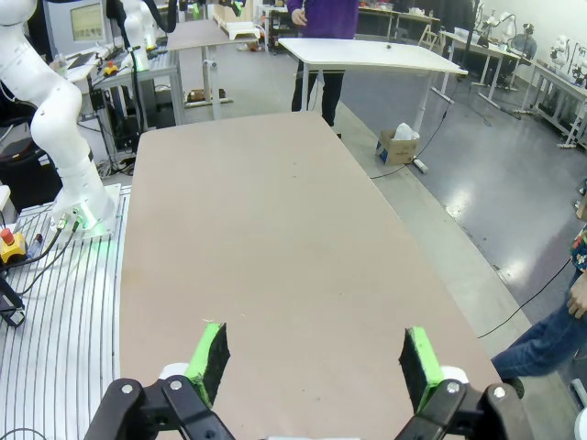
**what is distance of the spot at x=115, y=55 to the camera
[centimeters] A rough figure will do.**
The camera is 233cm from the spot at x=115, y=55.

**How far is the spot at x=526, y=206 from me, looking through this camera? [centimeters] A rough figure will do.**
About 227cm from the camera.

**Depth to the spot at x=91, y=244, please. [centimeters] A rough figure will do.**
Approximately 82cm.

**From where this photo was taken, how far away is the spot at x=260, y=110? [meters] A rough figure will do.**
Approximately 3.24m.

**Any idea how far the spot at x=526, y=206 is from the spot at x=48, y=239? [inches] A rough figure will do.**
My estimate is 122in.

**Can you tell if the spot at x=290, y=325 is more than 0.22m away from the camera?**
Yes

